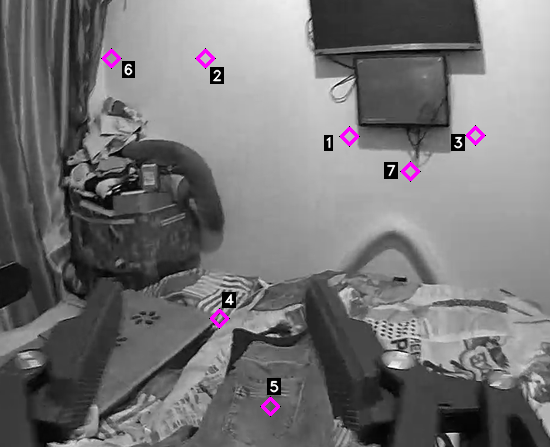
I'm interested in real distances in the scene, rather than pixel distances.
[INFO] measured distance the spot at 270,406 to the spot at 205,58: 1.72 m.
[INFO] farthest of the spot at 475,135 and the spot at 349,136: The spot at 349,136.
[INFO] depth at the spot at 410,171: 1.53 m.
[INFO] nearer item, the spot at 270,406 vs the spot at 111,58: The spot at 270,406.
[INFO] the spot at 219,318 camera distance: 1.01 m.
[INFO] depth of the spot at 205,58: 1.77 m.
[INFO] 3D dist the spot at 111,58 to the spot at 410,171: 1.84 m.
